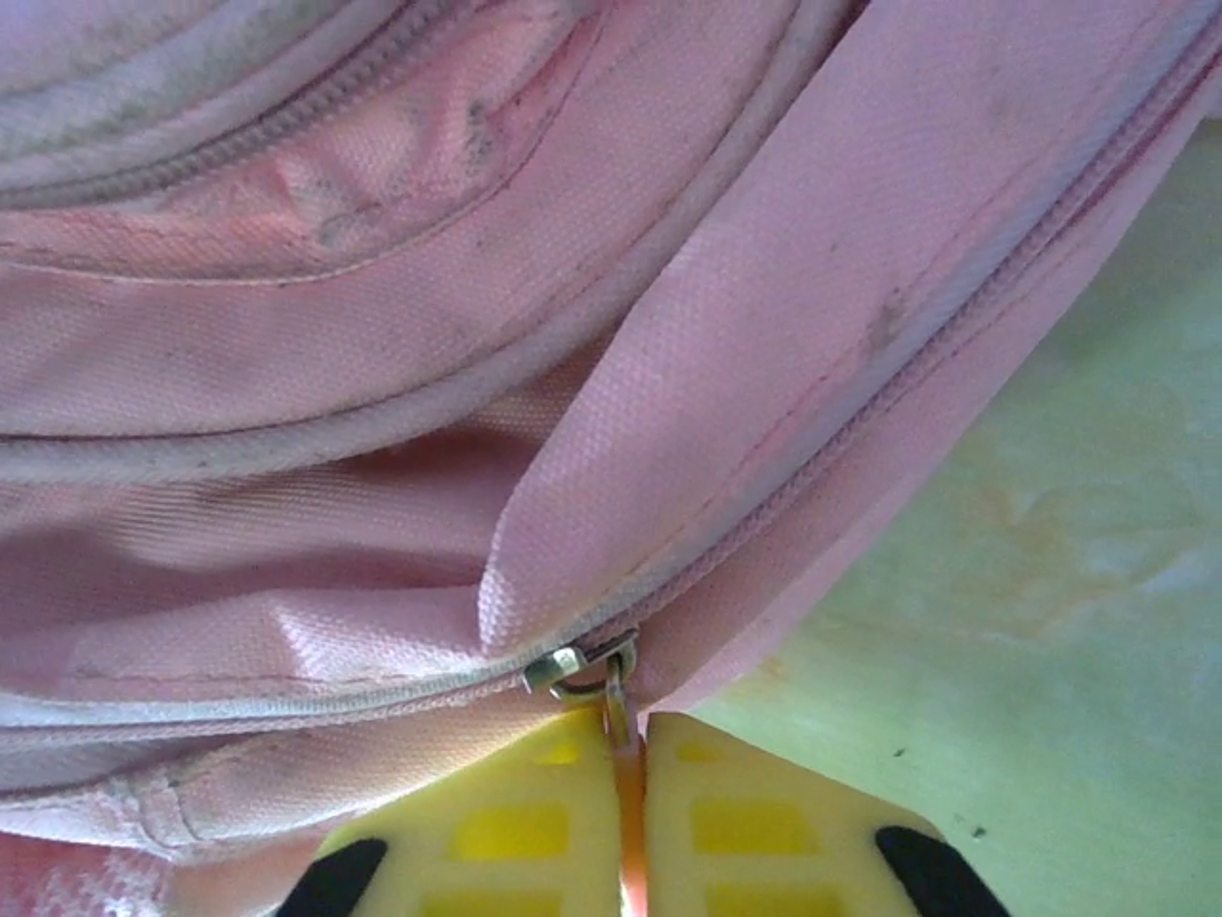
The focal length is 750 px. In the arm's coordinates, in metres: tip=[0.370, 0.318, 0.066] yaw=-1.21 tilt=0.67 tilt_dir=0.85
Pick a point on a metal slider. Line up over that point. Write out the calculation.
Metal slider: pixel (569, 665)
Going straight down, the gripper lands at: (691, 711)
Gap right in the picture ≈ -0.007 m
Gap up in the picture ≈ 0.011 m
Picture right, in the arm's axes = (cos(yaw), sin(yaw)) = (cos(-1.21), sin(-1.21)) = (0.353, -0.936)
Picture up, in the arm's axes = (-sin(yaw), cos(yaw)) = (0.936, 0.353)
Move = gap right × picture right + gap up × picture up = -0.007 × (0.353, -0.936) + 0.011 × (0.936, 0.353) = (0.008, 0.010) m
New position = tip + move = (0.370, 0.318) + (0.008, 0.010) = (0.378, 0.328) m
Distance to move = √(0.008² + 0.010²) = 0.013 m
Lined up to begin with (within 0.02 m)? 0.013 < 0.02, so yes
